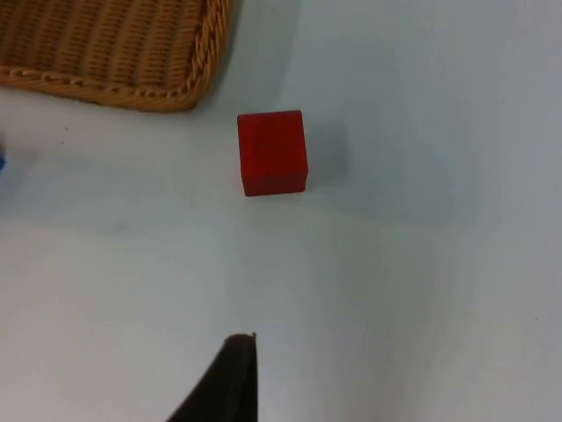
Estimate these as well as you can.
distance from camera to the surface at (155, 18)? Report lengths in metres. About 0.464 m.
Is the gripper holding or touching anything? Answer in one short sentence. No, the gripper doesn't appear to be holding or touching anything.
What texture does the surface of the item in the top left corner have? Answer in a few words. A woven texture
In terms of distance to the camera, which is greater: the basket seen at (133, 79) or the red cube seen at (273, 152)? The basket.
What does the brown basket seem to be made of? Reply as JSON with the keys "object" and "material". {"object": "brown basket", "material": "wicker"}
